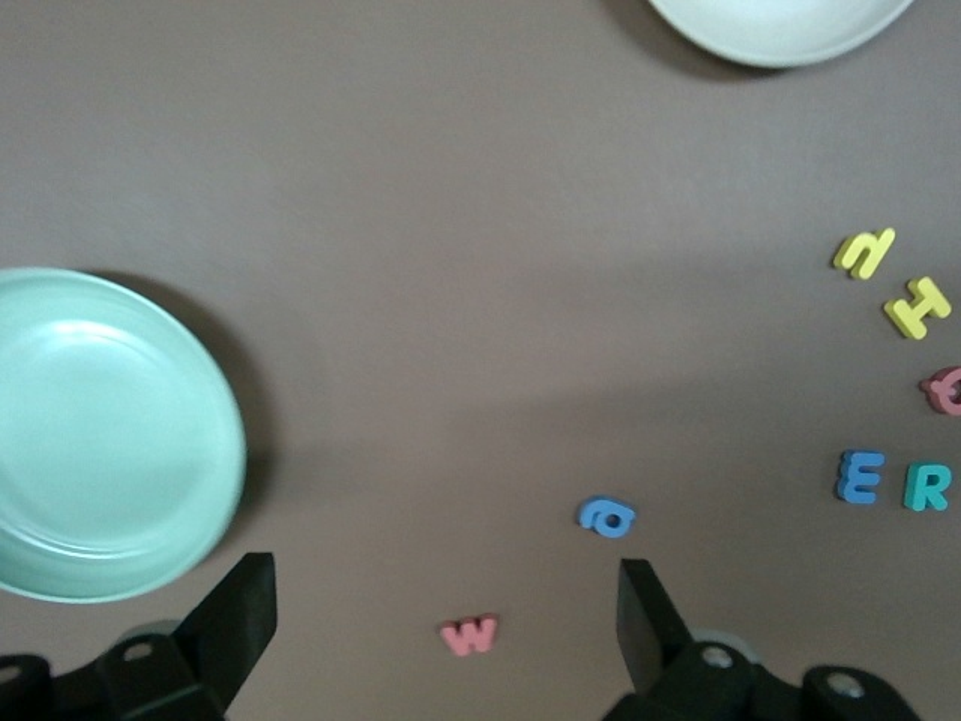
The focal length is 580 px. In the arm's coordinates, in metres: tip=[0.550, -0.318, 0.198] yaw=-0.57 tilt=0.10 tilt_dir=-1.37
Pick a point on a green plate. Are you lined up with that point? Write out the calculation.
Green plate: pixel (105, 436)
Going straight down, the gripper lands at: (445, 413)
Offset right in the image ~ -0.207 m
Offset up in the image ~ -0.005 m
Image right, in the arm's axes = (cos(yaw), sin(yaw)) = (cos(-0.57), sin(-0.57)) = (0.842, -0.540)
Image up, in the arm's axes = (-sin(yaw), cos(yaw)) = (0.540, 0.842)
Move = offset right * image right + offset up * image up = -0.207 * (0.842, -0.540) + (-0.005) * (0.540, 0.842) = (-0.177, 0.108) m
New position = tip + move = (0.550, -0.318) + (-0.177, 0.108) = (0.373, -0.210) m
Distance to move = sqrt((-0.177)**2 + 0.108**2) = 0.207 m
Lined up (within 0.02 m)? 0.207 >= 0.02, so no
